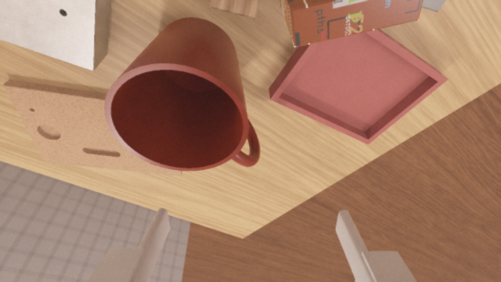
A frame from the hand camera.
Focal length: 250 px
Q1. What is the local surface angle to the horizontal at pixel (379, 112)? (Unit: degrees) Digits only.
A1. 1

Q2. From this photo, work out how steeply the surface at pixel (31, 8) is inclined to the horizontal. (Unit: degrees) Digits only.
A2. 0

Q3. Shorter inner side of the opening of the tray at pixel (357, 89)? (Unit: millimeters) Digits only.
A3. 79

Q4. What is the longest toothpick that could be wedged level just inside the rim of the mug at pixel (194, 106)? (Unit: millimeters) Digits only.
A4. 79

